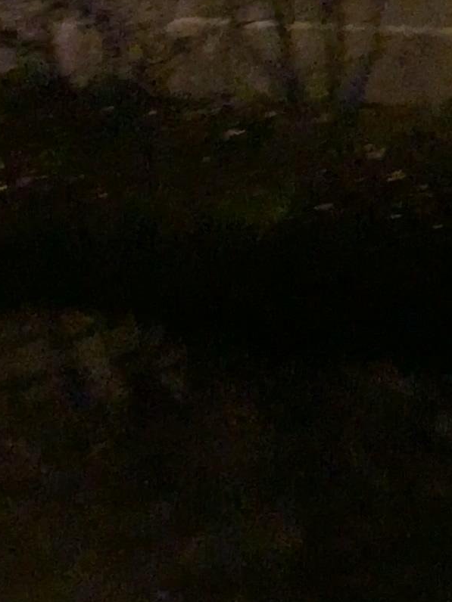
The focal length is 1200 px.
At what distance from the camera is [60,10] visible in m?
4.04

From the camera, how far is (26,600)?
2.42 meters

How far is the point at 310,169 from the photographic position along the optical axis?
4137mm

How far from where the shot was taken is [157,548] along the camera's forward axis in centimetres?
256

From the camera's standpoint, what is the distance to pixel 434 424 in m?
2.99

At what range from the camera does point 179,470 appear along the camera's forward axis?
9.37 feet

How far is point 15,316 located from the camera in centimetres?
373

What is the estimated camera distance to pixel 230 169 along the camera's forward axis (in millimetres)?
4132
